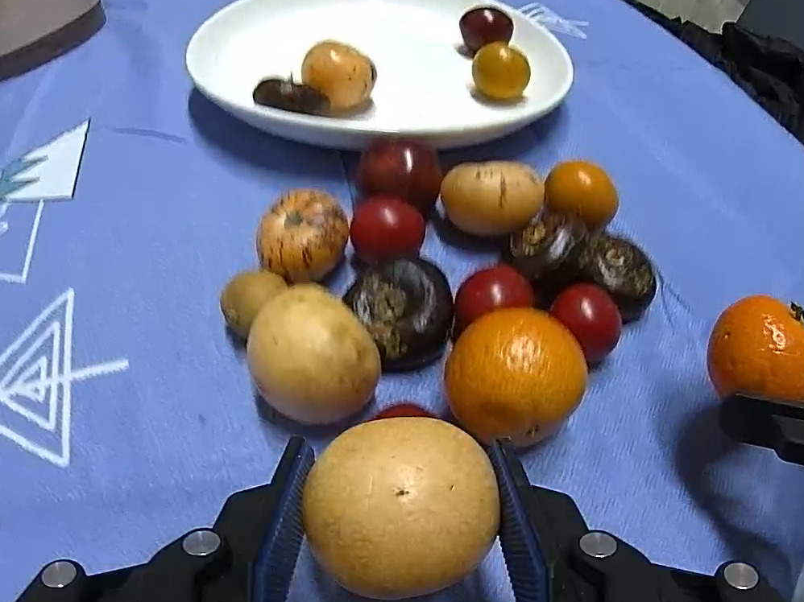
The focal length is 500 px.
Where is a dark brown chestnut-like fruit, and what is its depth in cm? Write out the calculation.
Location: (401, 301)
Endpoints: (380, 263), (435, 358)
Apparent size = sqrt((435 - 380)^2 + (358 - 263)^2) = 110 px
Physical size ≈ 4.3 cm
Distance = focal length * physical size / apparent size = 500 * 4.3 / 110 = 19.5 cm
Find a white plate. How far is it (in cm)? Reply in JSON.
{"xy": [401, 25], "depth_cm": 35.7}
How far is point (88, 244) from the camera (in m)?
0.217
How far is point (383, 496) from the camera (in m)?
0.094
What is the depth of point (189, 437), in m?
0.168
